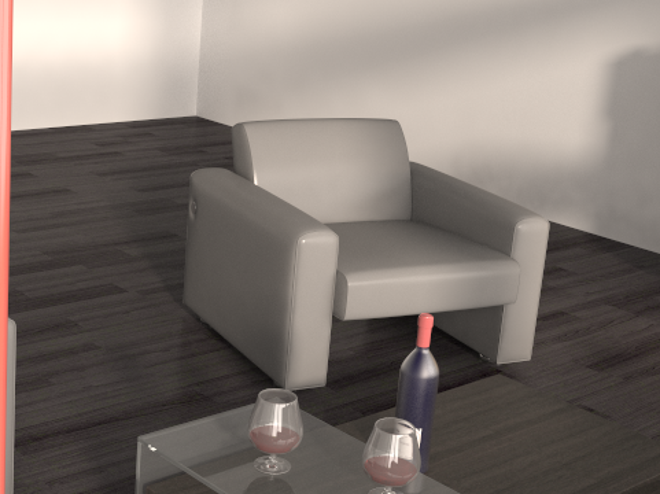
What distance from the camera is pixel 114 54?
24.6 feet

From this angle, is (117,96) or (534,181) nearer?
(534,181)

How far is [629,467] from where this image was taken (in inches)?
115

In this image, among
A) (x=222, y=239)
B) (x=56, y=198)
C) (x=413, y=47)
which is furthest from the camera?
(x=413, y=47)

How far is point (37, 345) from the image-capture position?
12.9ft

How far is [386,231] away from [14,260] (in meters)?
1.59

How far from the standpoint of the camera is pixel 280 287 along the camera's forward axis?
3653 mm

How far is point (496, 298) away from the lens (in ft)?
12.8

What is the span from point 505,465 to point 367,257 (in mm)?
1087

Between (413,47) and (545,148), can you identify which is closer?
(545,148)

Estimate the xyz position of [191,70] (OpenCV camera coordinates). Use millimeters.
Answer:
(-915, -1163, 7966)

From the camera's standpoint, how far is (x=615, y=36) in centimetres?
575

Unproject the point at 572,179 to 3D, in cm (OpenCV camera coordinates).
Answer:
(118, -33, 602)

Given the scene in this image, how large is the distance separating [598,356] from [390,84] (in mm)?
2838

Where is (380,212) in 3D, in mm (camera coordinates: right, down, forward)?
(181, -126, 4385)

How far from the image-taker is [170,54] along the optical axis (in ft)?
25.6

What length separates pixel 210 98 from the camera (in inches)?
313

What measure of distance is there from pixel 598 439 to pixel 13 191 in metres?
3.59

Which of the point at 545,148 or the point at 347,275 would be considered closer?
the point at 347,275

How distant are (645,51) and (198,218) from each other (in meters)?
2.53

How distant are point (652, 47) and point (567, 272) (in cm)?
115

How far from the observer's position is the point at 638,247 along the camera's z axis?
581 cm

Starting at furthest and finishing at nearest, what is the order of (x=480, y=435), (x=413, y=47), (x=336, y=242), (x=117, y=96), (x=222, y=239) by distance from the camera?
1. (x=117, y=96)
2. (x=413, y=47)
3. (x=222, y=239)
4. (x=336, y=242)
5. (x=480, y=435)
